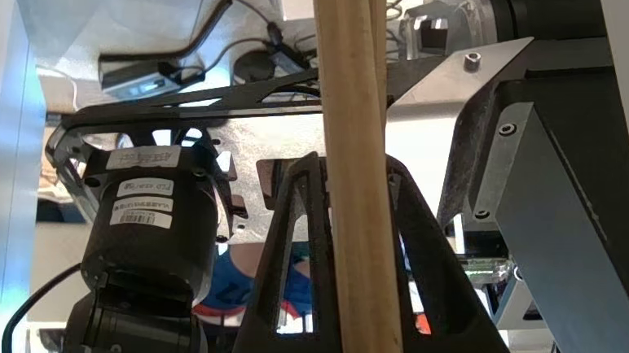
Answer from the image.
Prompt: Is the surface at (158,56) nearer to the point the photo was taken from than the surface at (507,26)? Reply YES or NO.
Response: NO

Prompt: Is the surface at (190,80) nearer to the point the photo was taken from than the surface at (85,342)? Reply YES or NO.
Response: NO

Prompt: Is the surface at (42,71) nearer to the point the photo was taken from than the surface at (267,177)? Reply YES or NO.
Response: NO

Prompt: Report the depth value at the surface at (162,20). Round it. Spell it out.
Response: one hundred twenty-four centimetres

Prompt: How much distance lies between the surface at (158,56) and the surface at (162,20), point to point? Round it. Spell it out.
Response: sixteen centimetres

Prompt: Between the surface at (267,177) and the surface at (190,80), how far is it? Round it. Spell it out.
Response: one hundred eighteen centimetres

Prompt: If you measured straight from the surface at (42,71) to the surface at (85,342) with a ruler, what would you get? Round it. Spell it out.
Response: one hundred thirty-three centimetres

